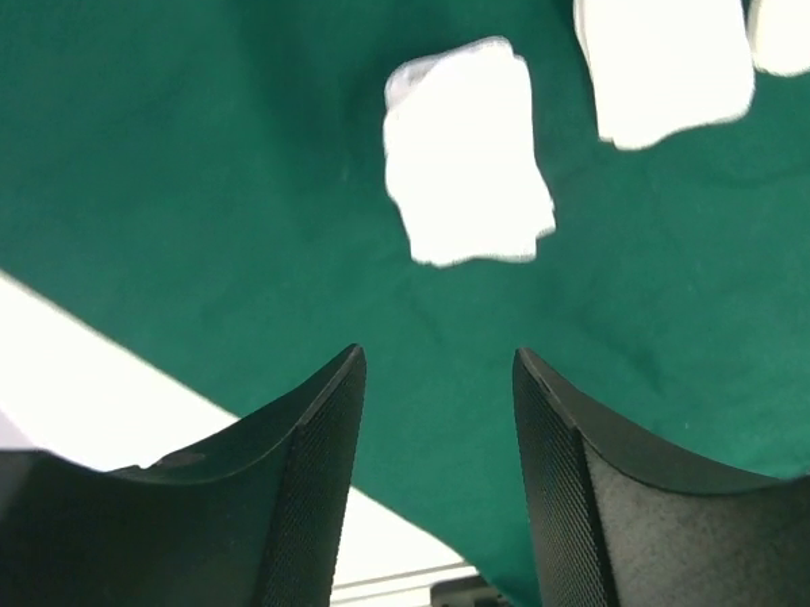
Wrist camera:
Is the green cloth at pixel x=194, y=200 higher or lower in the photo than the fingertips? higher
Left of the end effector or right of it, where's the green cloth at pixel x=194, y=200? left
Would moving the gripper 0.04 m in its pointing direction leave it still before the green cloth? yes
